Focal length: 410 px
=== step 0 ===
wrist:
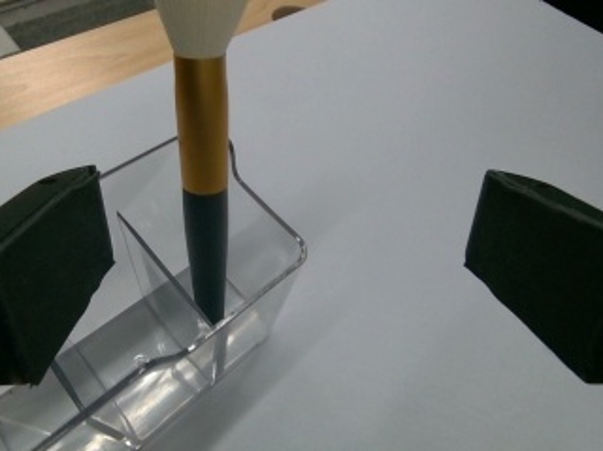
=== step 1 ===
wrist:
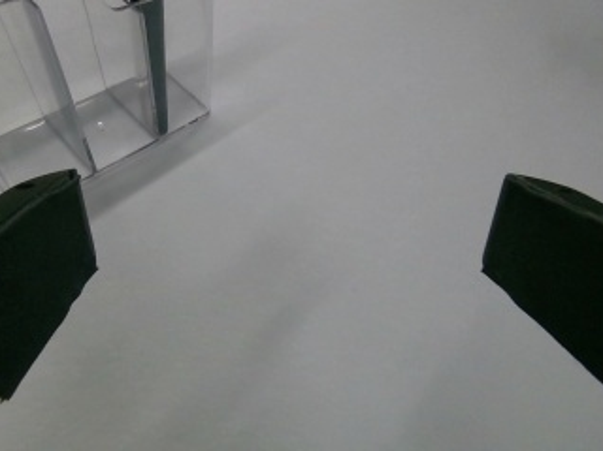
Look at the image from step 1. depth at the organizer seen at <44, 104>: 16.6cm
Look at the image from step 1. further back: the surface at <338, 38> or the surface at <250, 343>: the surface at <338, 38>
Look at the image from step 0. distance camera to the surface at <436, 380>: 21.9cm
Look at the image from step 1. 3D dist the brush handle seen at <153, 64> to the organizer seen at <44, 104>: 5.4cm
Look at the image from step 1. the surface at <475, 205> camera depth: 25.6cm
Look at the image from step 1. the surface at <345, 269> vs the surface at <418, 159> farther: the surface at <418, 159>
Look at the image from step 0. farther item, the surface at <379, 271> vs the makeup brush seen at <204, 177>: the surface at <379, 271>
